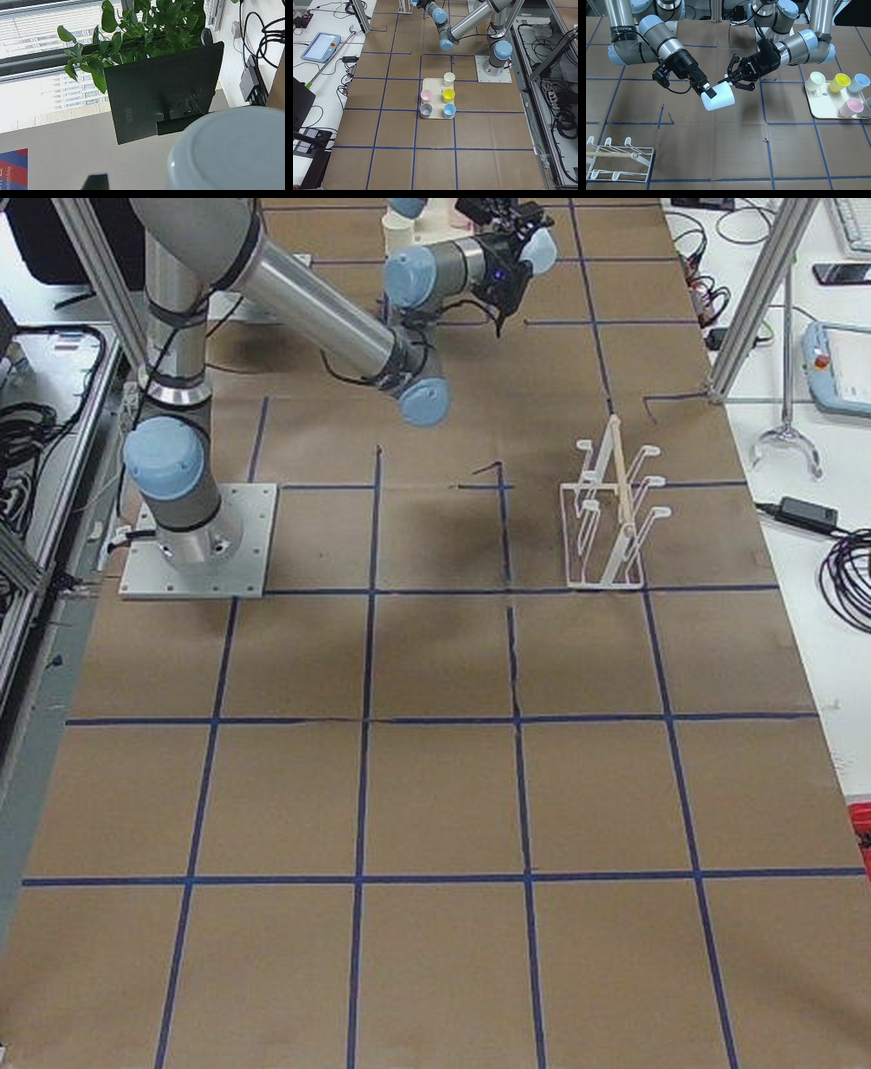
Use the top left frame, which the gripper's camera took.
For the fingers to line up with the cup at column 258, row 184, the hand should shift 1 centimeter right.
